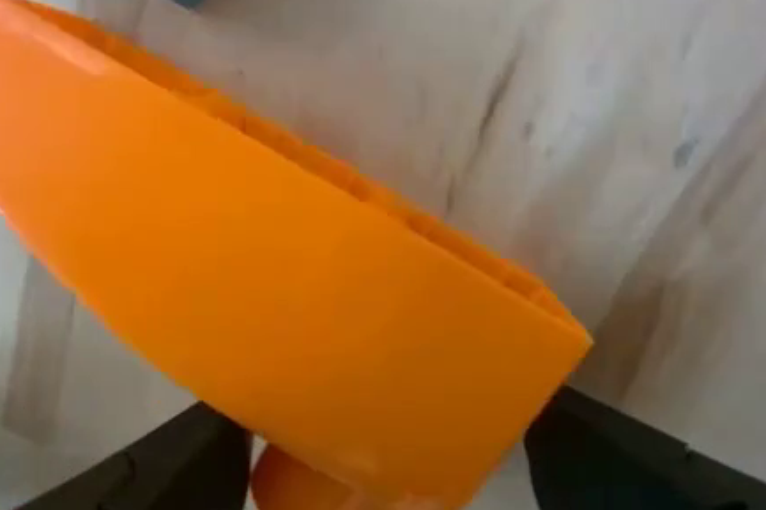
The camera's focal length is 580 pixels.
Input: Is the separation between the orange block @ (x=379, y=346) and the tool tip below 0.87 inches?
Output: no
